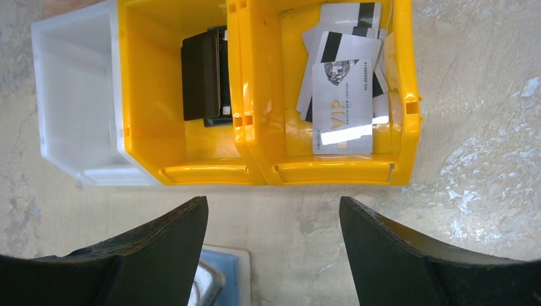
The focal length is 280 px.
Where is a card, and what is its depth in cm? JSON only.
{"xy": [342, 76], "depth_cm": 25.3}
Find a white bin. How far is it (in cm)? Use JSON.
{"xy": [74, 37], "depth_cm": 29.4}
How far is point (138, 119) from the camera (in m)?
0.255
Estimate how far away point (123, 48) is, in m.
0.246
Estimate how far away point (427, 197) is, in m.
0.242
